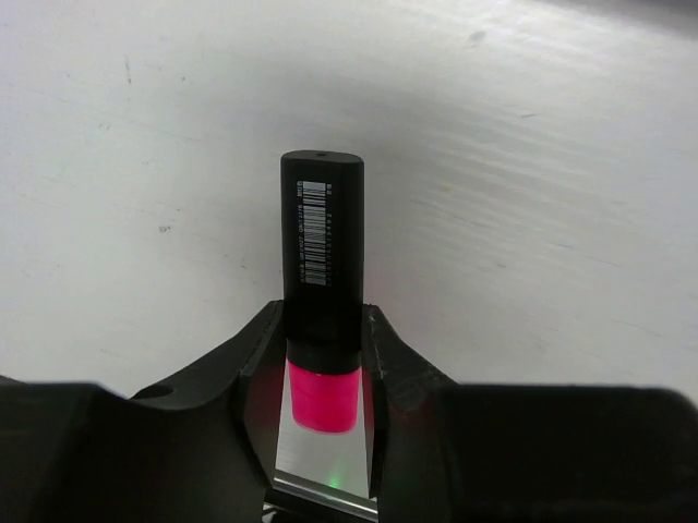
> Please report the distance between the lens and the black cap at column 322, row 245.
roughly 12.3 cm
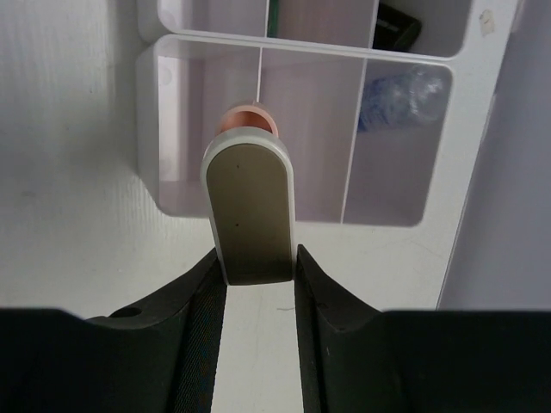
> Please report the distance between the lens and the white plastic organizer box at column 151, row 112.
roughly 17.7 cm
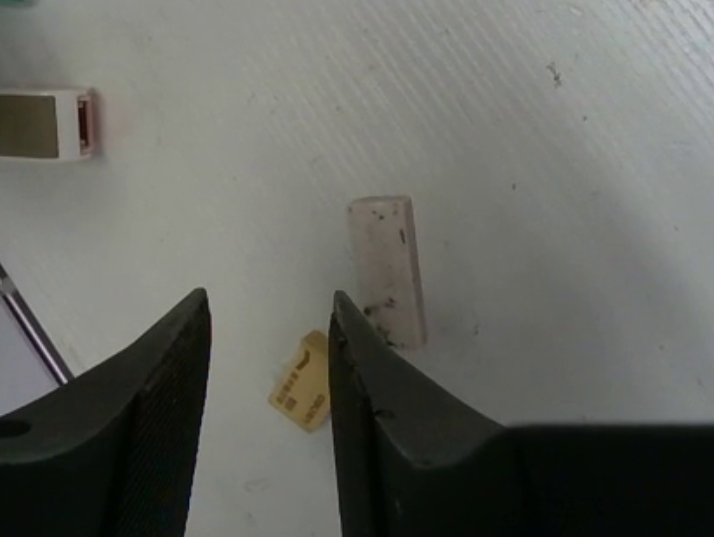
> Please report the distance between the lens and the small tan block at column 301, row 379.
roughly 25.8 cm
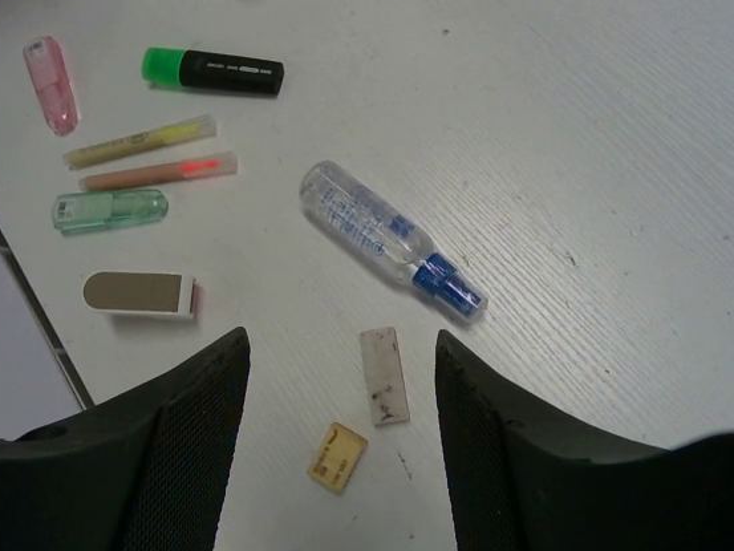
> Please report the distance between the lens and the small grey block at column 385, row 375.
roughly 29.9 cm
